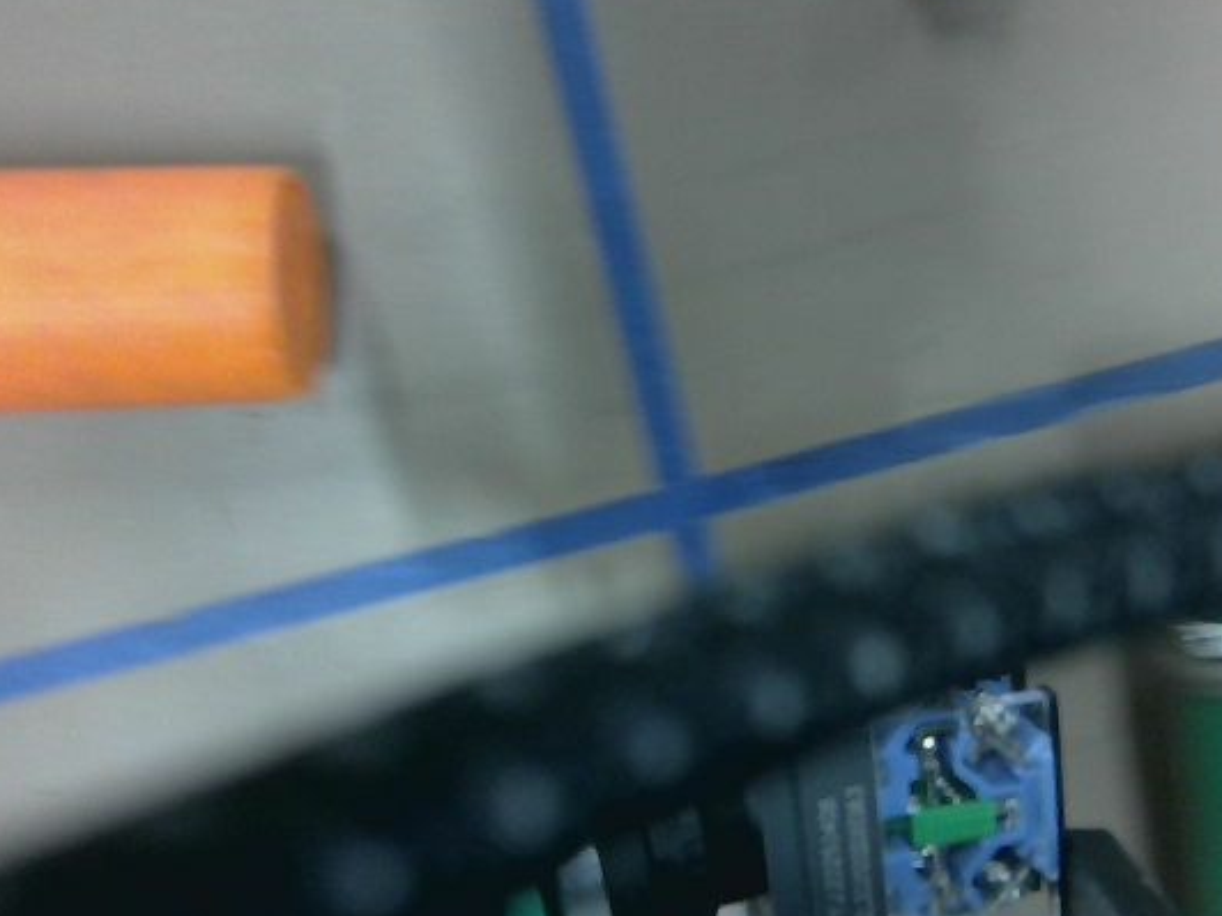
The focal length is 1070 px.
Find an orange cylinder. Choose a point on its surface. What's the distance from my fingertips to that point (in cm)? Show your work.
Where the fingertips would meet: pixel (777, 872), depth: about 16.0 cm
Orange cylinder: pixel (113, 288), depth: about 18.4 cm
Forward = object depth - fingertip depth = 18.4 - 16.0 = 2.4 cm
Right of the fingertips: about -11.2 cm
Down from the fingertips: about -9.2 cm
Total distance = sqrt(forward^2 + right^2 + down^2) = sqrt(2.4^2 + (-11.2)^2 + (-9.2)^2) = 14.7 cm
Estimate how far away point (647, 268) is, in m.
0.238
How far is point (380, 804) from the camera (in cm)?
14.0
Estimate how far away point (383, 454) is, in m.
0.238
